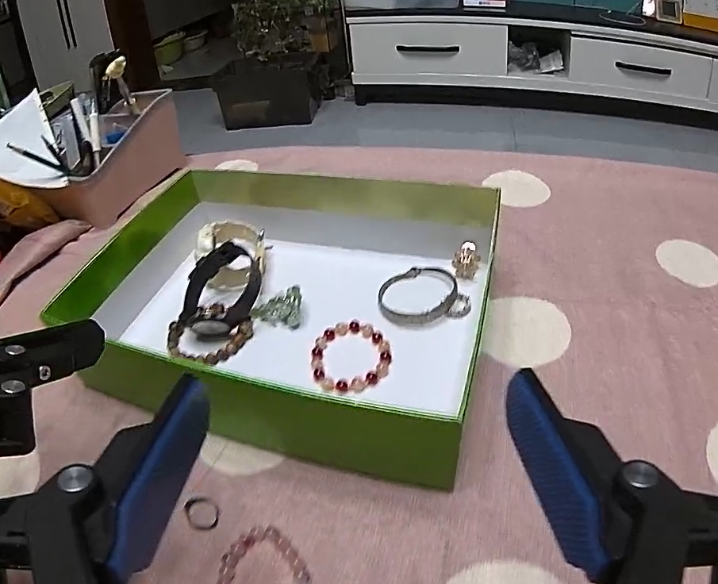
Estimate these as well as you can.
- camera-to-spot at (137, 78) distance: 95.9 inches
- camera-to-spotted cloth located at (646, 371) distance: 11.5 inches
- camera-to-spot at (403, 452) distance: 9.2 inches
